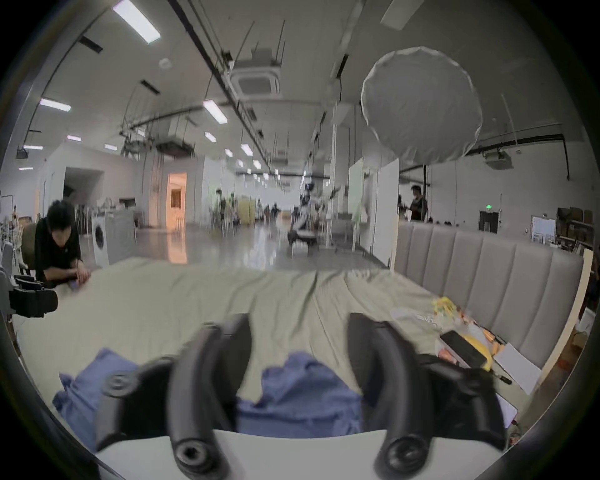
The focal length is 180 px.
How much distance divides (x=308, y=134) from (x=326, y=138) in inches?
35.77

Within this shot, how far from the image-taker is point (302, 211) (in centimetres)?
424.2

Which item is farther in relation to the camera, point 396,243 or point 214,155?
point 214,155

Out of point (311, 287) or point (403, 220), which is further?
point (403, 220)

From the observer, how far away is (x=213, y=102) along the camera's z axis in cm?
305.6

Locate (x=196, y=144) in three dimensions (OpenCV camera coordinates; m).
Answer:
(-4.381, -4.045, 5.961)

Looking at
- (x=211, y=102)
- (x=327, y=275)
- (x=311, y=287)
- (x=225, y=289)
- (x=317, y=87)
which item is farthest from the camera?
(x=317, y=87)

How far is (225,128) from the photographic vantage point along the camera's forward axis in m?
5.906

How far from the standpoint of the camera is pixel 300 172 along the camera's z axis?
759.0 cm

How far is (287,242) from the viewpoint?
4747mm

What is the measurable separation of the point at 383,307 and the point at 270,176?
7504 millimetres

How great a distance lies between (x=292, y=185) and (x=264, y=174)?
4.311ft

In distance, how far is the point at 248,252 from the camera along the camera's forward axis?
3595 millimetres

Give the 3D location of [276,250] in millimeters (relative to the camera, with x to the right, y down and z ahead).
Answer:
(-516, 215, 3872)

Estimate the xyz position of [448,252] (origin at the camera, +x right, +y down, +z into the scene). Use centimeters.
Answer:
(68.9, 5.7, 63.9)

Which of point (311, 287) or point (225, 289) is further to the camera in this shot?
point (311, 287)

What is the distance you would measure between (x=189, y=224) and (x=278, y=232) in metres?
3.796

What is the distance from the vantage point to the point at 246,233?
5.642 metres

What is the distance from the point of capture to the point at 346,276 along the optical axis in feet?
3.337

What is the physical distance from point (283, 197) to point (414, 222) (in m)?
6.983

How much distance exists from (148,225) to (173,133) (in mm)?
3789

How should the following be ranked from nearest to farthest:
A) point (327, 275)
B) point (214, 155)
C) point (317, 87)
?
point (327, 275) → point (317, 87) → point (214, 155)

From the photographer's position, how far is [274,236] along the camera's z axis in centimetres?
537.2
